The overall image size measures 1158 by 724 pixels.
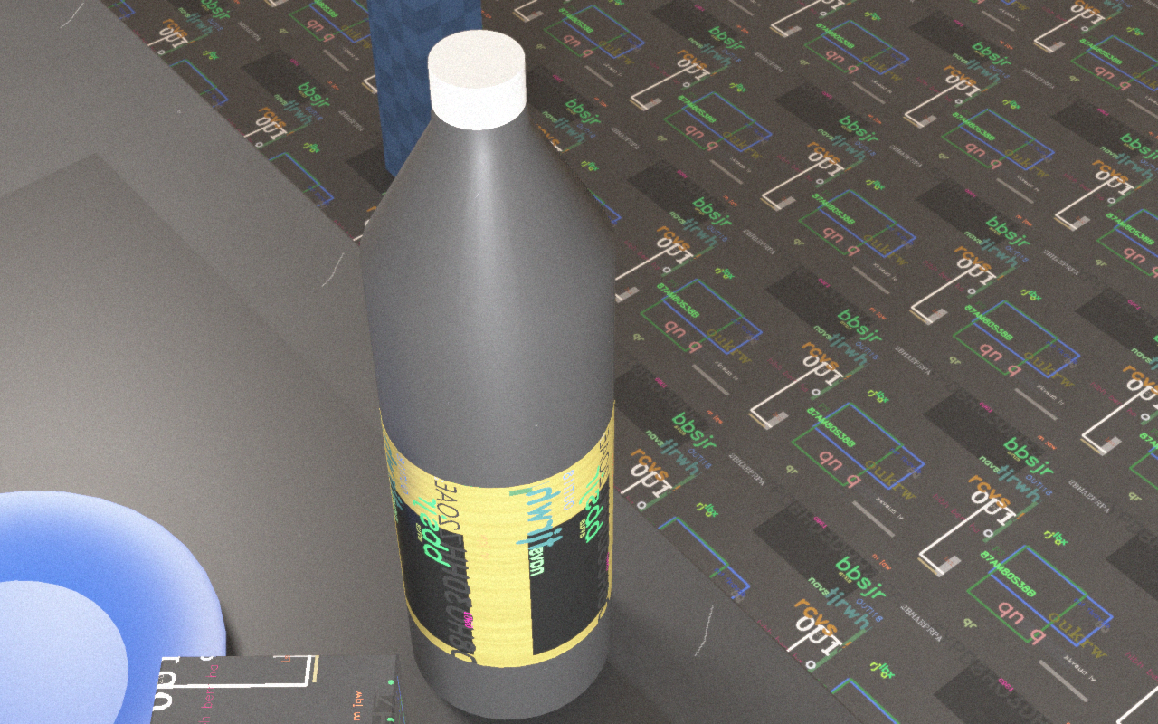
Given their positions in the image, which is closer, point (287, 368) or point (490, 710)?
point (490, 710)

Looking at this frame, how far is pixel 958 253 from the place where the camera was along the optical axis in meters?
2.181

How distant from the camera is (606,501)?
0.667m

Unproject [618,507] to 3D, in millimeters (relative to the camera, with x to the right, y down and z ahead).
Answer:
(18, 68, 808)

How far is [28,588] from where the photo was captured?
2.533 feet

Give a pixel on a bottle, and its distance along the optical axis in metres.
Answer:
(496, 392), 0.579 metres

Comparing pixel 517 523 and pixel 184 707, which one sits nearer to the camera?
pixel 184 707

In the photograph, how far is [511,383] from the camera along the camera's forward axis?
0.577 metres

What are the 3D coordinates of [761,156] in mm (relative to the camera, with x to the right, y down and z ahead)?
(245, -277, 2315)

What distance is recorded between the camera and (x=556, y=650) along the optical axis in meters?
0.700

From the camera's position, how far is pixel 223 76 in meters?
2.443

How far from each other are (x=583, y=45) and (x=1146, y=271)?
0.850 meters

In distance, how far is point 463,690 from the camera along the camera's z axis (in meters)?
0.720

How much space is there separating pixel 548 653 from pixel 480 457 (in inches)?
5.11

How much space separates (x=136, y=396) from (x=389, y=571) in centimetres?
17.2

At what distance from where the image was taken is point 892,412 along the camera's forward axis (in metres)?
1.998

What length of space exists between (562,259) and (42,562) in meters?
0.345

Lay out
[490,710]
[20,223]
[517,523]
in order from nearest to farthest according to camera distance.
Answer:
[517,523] → [490,710] → [20,223]
